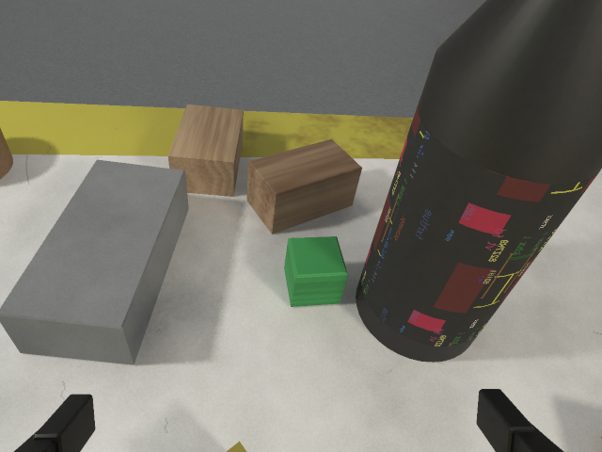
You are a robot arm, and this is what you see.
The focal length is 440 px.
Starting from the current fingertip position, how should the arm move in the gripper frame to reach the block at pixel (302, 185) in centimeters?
0.8 cm to the right, then 4.7 cm up, then 14.5 cm forward.
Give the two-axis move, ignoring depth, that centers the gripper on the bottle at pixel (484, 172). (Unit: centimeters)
6.3 cm to the right, then 6.0 cm up.
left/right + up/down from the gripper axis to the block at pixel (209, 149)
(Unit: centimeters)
4.8 cm to the left, then 6.7 cm up.
